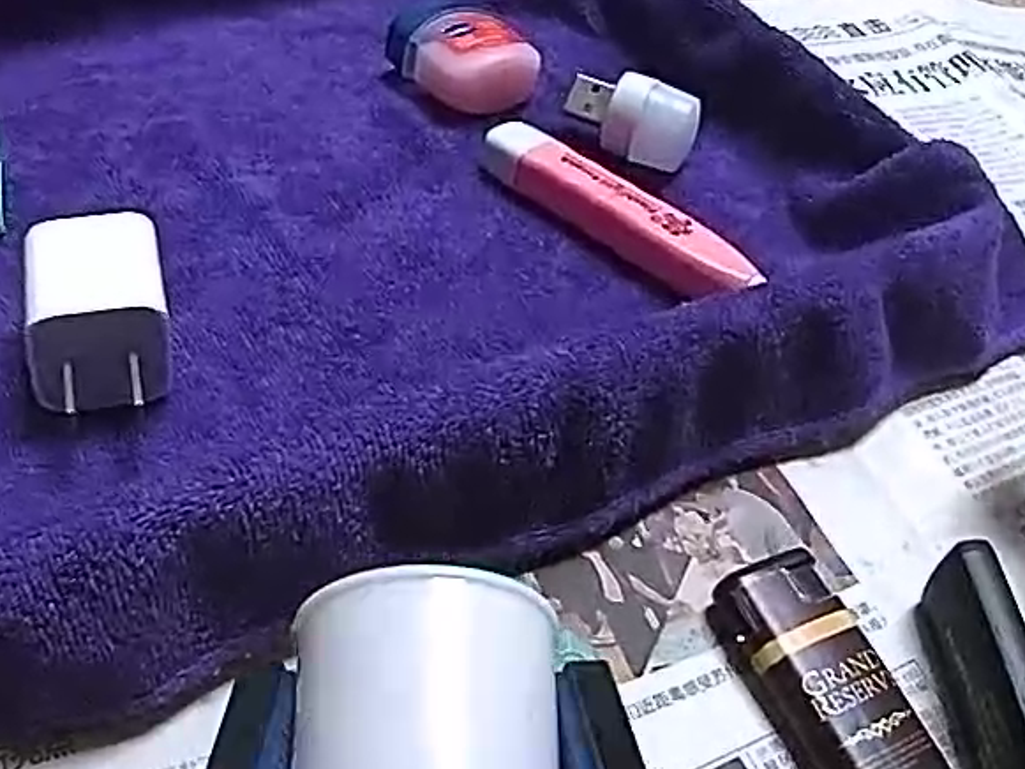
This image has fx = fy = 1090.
Query: which direction does the black tube located at <1017, 736> need to be dragged to reach the pink highlighter located at <613, 210>, right or left?
a) right
b) left
Result: b
Query: The black tube located at <1017, 736> doesn't move, so does the white plastic cup located at <424, 736> have to travel farther from the camera or closer to the camera to get to it?
a) closer
b) farther
Result: b
Query: When the black tube located at <1017, 736> is moved over to the pink highlighter located at <613, 210>, does it end up farther from the camera or closer to it?
a) farther
b) closer
Result: a
Query: To bring the white plastic cup located at <424, 736> over to the purple towel located at <261, 357>, does the robot need to move it down or up in the image?
a) down
b) up
Result: b
